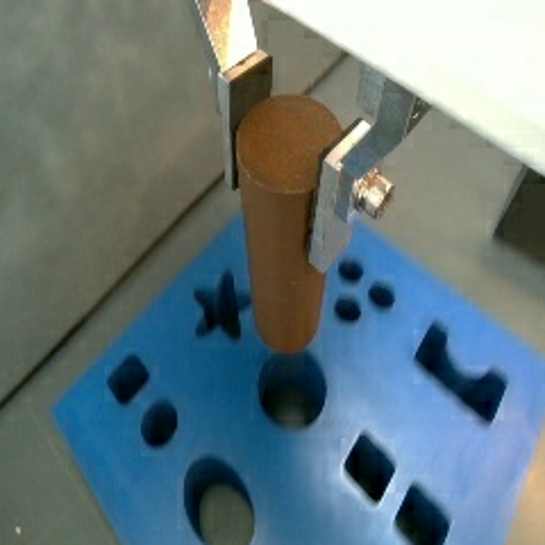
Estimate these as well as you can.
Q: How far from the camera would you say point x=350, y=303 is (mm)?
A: About 262 millimeters from the camera.
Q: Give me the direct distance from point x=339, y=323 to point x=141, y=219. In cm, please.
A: Best guess: 20.4 centimeters.
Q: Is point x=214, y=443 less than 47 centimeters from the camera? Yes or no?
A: Yes
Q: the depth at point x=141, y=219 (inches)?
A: Estimated at 13.3 inches.
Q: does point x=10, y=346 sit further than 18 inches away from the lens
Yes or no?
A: No
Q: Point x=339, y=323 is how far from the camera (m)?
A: I'd estimate 0.248 meters.
